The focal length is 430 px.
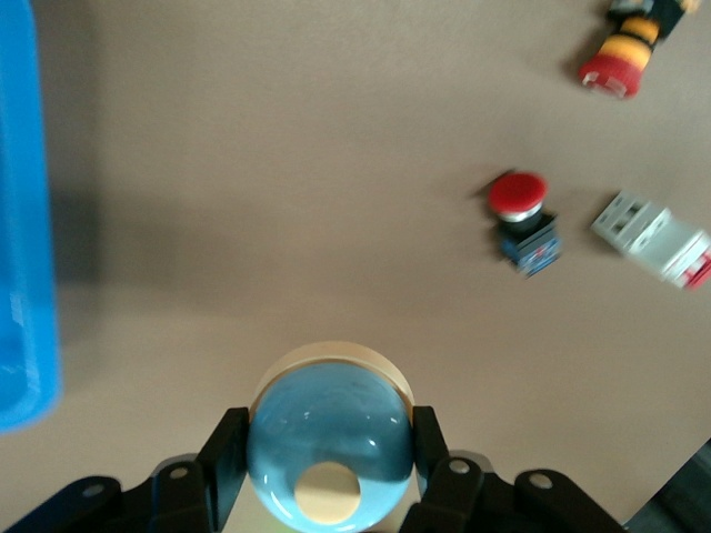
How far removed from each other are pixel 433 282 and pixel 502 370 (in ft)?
0.530

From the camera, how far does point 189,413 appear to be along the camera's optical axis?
33.6 centimetres

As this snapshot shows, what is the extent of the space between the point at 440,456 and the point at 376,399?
0.027m

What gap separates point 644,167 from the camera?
35.3cm

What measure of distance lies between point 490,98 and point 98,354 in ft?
1.007

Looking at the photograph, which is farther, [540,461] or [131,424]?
[540,461]

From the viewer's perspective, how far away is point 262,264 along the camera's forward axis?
0.287 m

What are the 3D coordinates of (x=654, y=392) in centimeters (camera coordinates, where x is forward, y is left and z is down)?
(59.2, -41.3, 17.3)

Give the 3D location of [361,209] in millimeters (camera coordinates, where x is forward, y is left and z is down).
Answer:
(289, -2, -39)

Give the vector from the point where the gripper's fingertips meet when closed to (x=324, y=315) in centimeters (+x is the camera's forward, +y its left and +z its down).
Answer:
(16.4, 1.4, -2.4)

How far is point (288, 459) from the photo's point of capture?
0.420 ft

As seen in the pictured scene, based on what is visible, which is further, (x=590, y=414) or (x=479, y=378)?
(x=590, y=414)

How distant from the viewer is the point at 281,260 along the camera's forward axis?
289 mm

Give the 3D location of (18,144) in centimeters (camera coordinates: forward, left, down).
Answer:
(18.1, 14.4, -5.2)

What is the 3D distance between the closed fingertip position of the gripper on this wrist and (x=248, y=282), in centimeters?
15.0

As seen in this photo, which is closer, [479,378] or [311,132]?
[311,132]

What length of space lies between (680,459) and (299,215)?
2.909 feet

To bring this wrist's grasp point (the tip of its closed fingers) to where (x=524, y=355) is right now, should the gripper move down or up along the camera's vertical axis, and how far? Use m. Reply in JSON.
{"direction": "down", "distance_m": 0.031}

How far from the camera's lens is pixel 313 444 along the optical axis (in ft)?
0.417

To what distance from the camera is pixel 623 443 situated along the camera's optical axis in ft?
2.146

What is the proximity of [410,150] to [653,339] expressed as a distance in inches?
16.90

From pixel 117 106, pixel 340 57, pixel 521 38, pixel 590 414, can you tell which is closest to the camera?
pixel 117 106

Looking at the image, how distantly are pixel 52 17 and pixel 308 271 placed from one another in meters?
0.188

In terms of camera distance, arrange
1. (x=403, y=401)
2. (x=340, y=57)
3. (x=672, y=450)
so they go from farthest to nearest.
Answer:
(x=672, y=450), (x=340, y=57), (x=403, y=401)

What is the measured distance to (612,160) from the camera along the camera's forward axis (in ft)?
1.110

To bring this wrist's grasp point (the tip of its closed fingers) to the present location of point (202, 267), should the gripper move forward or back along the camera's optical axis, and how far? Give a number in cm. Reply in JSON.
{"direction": "forward", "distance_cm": 11.0}

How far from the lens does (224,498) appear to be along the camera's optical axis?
0.413 feet
